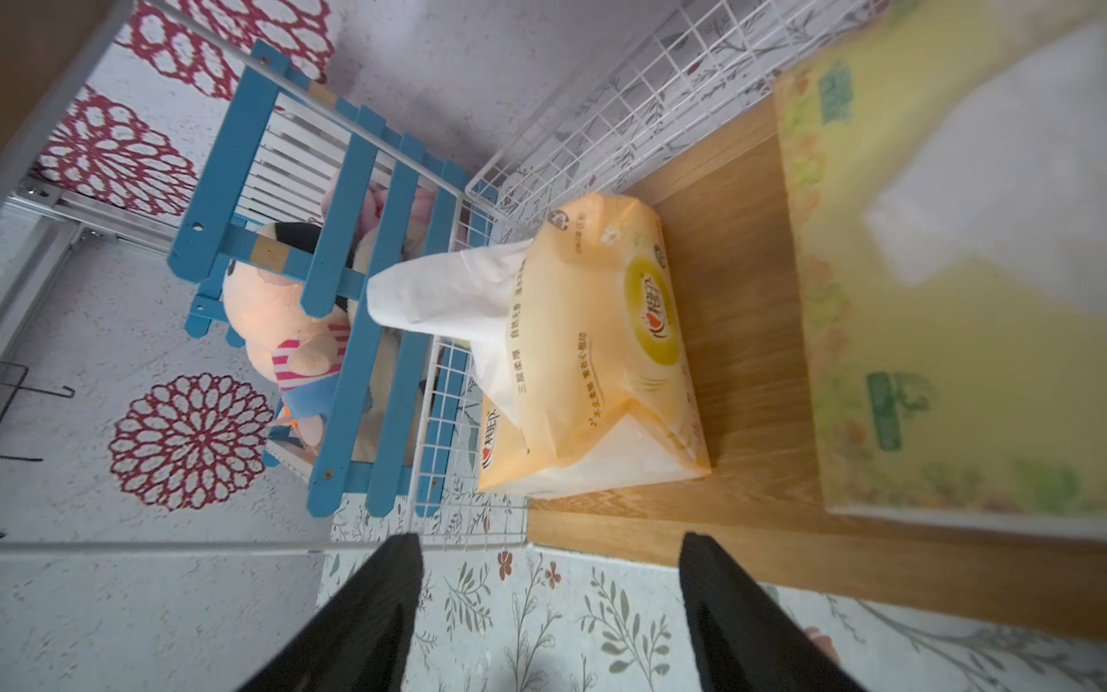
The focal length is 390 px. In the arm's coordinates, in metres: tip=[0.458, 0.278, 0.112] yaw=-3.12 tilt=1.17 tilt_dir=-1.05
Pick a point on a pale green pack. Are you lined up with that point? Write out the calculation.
Pale green pack: at (958, 330)
Spot straight below the gripper: (737, 559)
Error right in the picture ≈ 0.084 m
Error up in the picture ≈ 0.038 m
Picture right, in the arm's axes = (cos(yaw), sin(yaw)) = (cos(-3.12), sin(-3.12)) = (-1.000, -0.022)
Picture up, in the arm's axes = (-sin(yaw), cos(yaw)) = (0.022, -1.000)
Move = error right * picture right + error up * picture up = 0.084 * (-1.000, -0.022) + 0.038 * (0.022, -1.000) = (-0.083, -0.040) m
Goal = tip + move = (0.458, 0.278) + (-0.083, -0.040) = (0.375, 0.238) m
Length of the move = sqrt((-0.083)^2 + (-0.040)^2) = 0.092 m
Lined up (within 0.02 m)? 0.092 >= 0.02, so no
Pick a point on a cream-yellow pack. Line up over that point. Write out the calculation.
Cream-yellow pack: at (598, 335)
Spot straight below the gripper: (737, 559)
Error right in the picture ≈ -0.005 m
Error up in the picture ≈ 0.070 m
Picture right, in the arm's axes = (cos(yaw), sin(yaw)) = (cos(-3.12), sin(-3.12)) = (-1.000, -0.022)
Picture up, in the arm's axes = (-sin(yaw), cos(yaw)) = (0.022, -1.000)
Move = error right * picture right + error up * picture up = -0.005 * (-1.000, -0.022) + 0.070 * (0.022, -1.000) = (0.007, -0.070) m
Goal = tip + move = (0.458, 0.278) + (0.007, -0.070) = (0.465, 0.208) m
Length of the move = sqrt(0.007^2 + (-0.070)^2) = 0.070 m
Lined up before the move (within 0.02 m)? 0.070 >= 0.02, so no
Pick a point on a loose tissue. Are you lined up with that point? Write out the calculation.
Loose tissue: at (430, 292)
Spot straight below the gripper: (737, 559)
Error right in the picture ≈ -0.077 m
Error up in the picture ≈ 0.106 m
Picture right, in the arm's axes = (cos(yaw), sin(yaw)) = (cos(-3.12), sin(-3.12)) = (-1.000, -0.022)
Picture up, in the arm's axes = (-sin(yaw), cos(yaw)) = (0.022, -1.000)
Move = error right * picture right + error up * picture up = -0.077 * (-1.000, -0.022) + 0.106 * (0.022, -1.000) = (0.079, -0.104) m
Goal = tip + move = (0.458, 0.278) + (0.079, -0.104) = (0.537, 0.174) m
Length of the move = sqrt(0.079^2 + (-0.104)^2) = 0.131 m
Lined up (within 0.02 m)? 0.131 >= 0.02, so no
